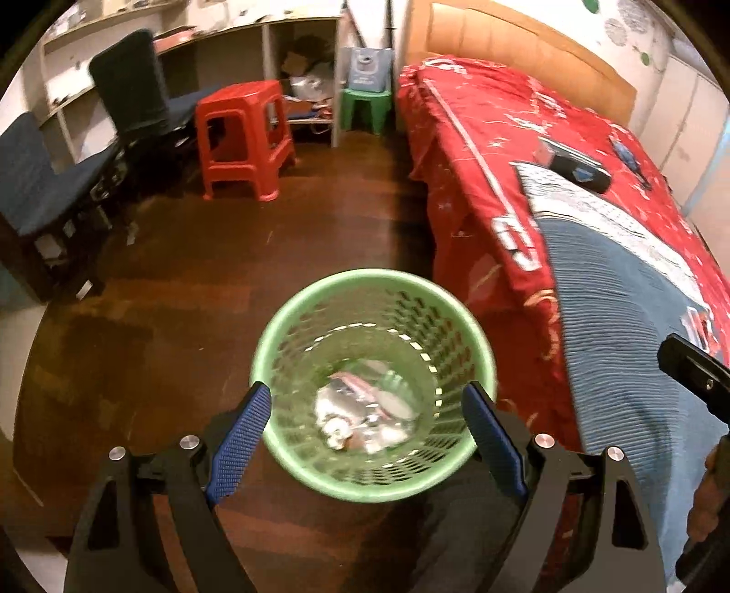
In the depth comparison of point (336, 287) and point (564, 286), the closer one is point (564, 286).
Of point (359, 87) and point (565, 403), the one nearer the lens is point (565, 403).
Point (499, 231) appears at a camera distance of 34 centimetres.
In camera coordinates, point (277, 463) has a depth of 56 centimetres.
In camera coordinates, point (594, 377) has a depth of 19 centimetres.
